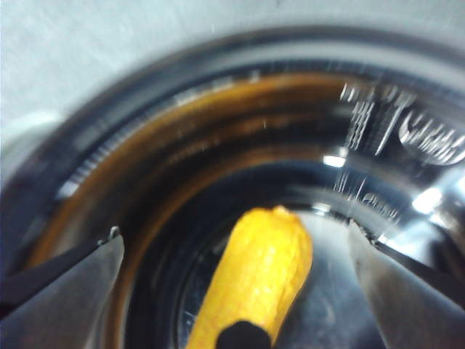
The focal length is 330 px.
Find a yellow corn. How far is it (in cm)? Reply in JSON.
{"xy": [265, 263], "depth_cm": 14.2}
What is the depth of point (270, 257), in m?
0.143
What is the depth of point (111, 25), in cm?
35.2
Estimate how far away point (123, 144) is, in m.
0.145
